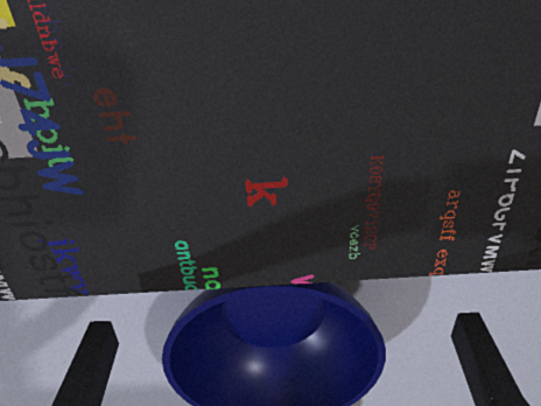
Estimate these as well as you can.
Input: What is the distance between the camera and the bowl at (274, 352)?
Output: 22.9 cm.
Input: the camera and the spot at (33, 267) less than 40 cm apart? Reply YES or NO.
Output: YES.
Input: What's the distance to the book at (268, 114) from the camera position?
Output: 12.7 cm.
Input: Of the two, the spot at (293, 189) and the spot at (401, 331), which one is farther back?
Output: The spot at (401, 331).
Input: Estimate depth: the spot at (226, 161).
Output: 13.5 cm.
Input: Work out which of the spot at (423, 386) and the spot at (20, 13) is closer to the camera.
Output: The spot at (20, 13).
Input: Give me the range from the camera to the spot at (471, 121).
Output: 12.9 cm.
